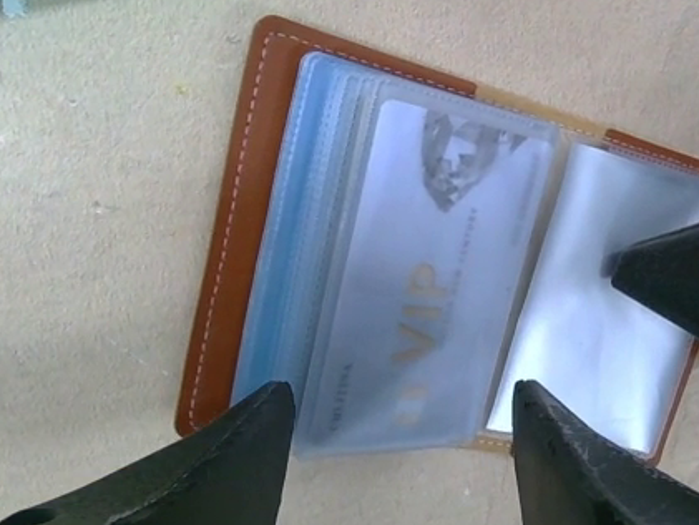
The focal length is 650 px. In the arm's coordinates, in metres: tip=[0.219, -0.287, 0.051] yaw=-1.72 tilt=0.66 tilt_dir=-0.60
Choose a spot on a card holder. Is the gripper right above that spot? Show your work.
Card holder: at (407, 273)
Spot straight below the gripper: (376, 361)
Offset right in the image ≈ 0.008 m
Offset up in the image ≈ 0.022 m
Image right, in the arm's axes = (cos(yaw), sin(yaw)) = (cos(-1.72), sin(-1.72)) = (-0.149, -0.989)
Image up, in the arm's axes = (-sin(yaw), cos(yaw)) = (0.989, -0.149)
Move = offset right × image right + offset up × image up = 0.008 × (-0.149, -0.989) + 0.022 × (0.989, -0.149) = (0.021, -0.011) m
New position = tip + move = (0.219, -0.287) + (0.021, -0.011) = (0.240, -0.298) m
Length of the move = √(0.021² + (-0.011)²) = 0.024 m
Lined up (within 0.02 m)? 0.024 ≥ 0.02, so no
